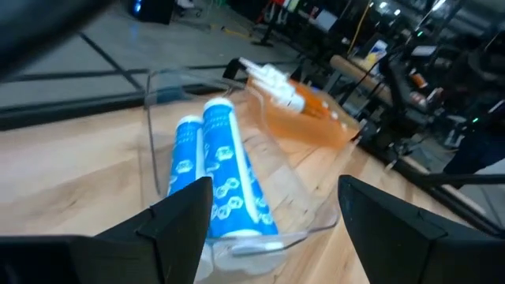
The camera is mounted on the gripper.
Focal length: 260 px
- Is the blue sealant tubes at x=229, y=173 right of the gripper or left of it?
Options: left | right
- left
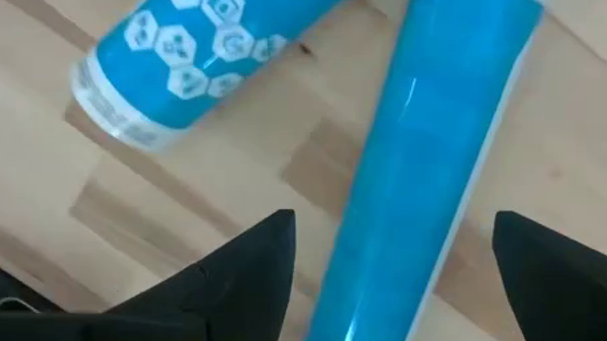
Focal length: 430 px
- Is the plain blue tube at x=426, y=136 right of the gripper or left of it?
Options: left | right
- right
